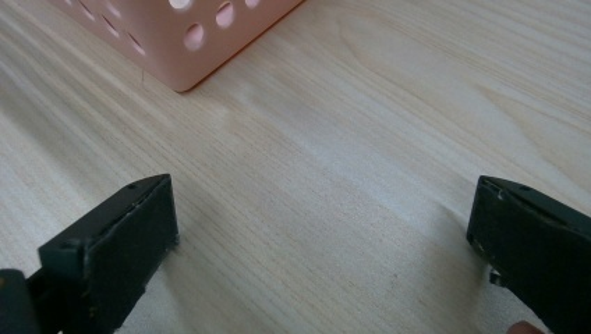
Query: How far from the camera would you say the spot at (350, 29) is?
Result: I'd estimate 14.7 centimetres.
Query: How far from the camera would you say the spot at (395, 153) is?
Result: I'd estimate 11.6 centimetres.
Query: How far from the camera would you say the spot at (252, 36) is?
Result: I'd estimate 14.1 centimetres.
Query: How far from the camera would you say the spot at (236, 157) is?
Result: I'd estimate 11.5 centimetres.
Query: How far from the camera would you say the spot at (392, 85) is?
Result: I'd estimate 13.1 centimetres.
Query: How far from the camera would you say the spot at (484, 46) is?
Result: I'd estimate 14.2 centimetres.
